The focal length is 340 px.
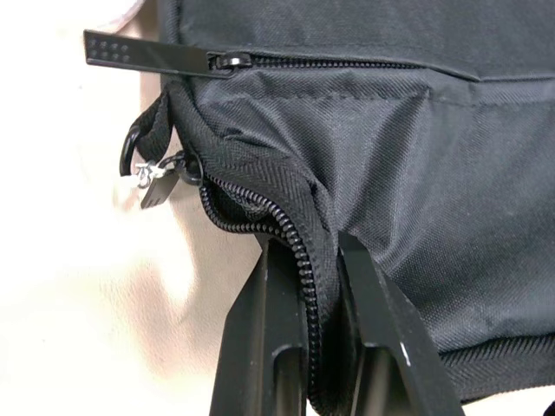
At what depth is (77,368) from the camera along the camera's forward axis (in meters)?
0.108

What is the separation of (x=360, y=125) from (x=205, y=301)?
0.079 metres

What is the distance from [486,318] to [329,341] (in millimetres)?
55

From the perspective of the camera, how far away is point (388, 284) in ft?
0.227

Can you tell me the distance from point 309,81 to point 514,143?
78 millimetres

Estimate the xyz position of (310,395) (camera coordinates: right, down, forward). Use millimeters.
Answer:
(7, 38, 68)

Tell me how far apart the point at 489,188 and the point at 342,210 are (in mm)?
55

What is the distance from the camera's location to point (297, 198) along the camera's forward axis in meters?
0.072

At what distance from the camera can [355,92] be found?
0.344 ft

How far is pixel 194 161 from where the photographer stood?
0.292 ft

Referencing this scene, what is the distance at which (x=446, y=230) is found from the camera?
0.351 feet

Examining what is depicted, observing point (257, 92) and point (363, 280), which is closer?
point (363, 280)

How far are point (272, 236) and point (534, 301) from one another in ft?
0.272

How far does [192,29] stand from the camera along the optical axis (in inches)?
4.13

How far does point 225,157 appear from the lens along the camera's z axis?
0.084 metres

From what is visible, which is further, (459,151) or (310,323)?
(459,151)

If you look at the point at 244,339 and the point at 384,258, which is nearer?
the point at 244,339

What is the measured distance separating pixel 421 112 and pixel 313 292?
0.073m

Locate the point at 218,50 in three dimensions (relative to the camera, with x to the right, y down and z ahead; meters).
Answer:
(-0.017, -0.046, 0.100)

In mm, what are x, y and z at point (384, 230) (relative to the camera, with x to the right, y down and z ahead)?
(32, 7, 99)

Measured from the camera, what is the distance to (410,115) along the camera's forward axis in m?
0.106
